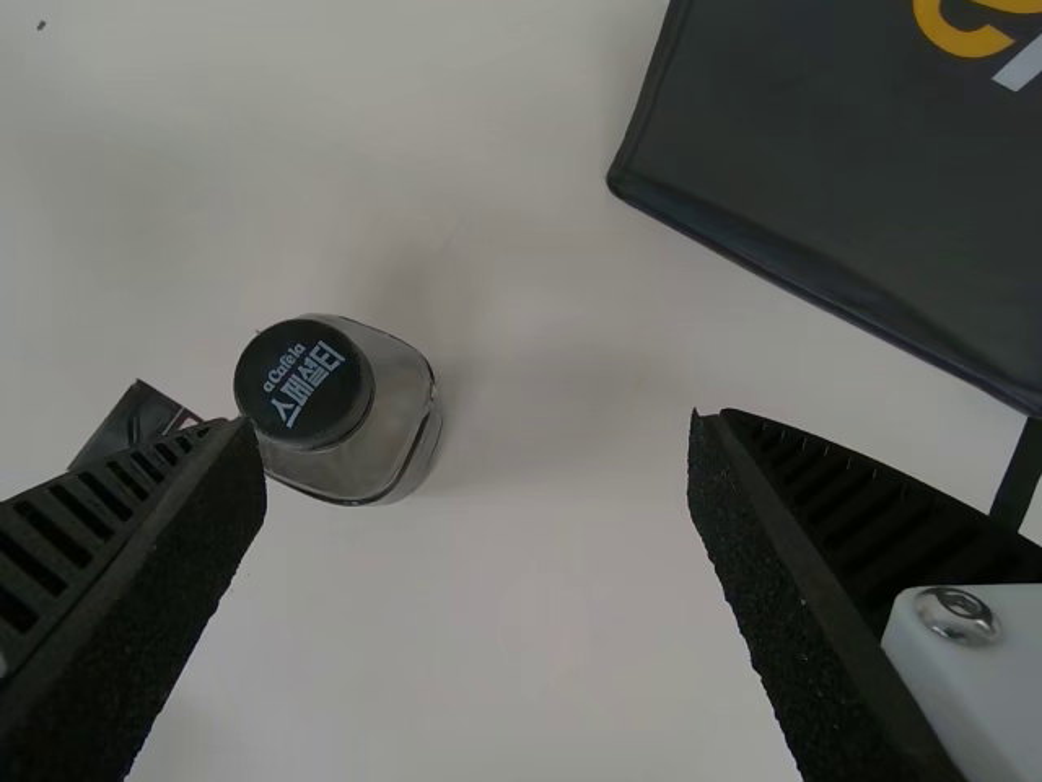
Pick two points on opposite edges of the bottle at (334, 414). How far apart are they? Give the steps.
Actual size ~ 6.4 cm
Edges: (308, 494), (364, 325)
Size in the image = sqrt((364 - 308)**2 + (494 - 325)**2) = 178 px
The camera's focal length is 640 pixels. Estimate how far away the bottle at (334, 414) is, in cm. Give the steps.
Depth = focal length * actual size / size in the image = 640 * 6.4 / 178 = 23.0 cm
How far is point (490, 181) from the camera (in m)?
0.39
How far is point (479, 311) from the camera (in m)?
0.37
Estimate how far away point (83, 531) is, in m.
0.08
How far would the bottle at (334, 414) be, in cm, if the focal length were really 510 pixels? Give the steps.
Depth = focal length * actual size / size in the image = 510 * 6.4 / 178 = 18.3 cm
